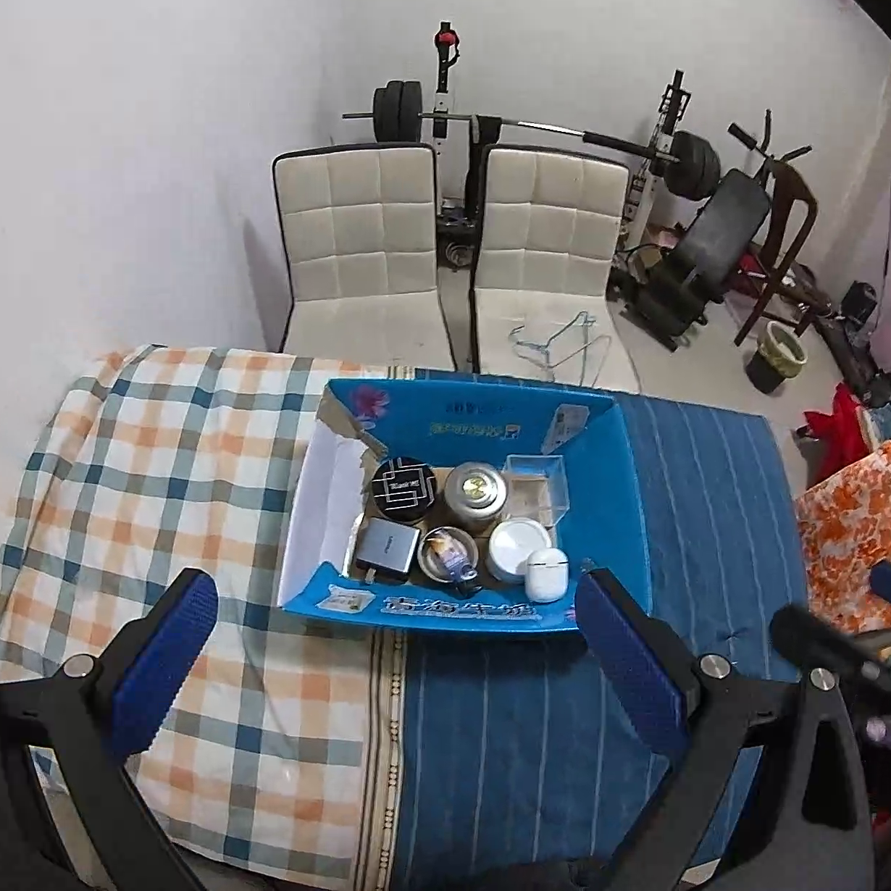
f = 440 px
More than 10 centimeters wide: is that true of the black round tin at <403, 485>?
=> no
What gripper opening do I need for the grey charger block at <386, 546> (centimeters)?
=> Maybe 6.3 centimeters.
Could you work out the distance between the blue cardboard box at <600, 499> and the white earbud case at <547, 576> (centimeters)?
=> ~10.8 centimeters
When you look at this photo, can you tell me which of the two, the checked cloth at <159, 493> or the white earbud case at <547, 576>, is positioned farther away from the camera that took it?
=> The checked cloth is the farther one.
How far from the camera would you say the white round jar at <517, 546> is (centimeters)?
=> Estimated at 44.8 centimeters.
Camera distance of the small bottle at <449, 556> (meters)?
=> I'd estimate 0.451 meters.
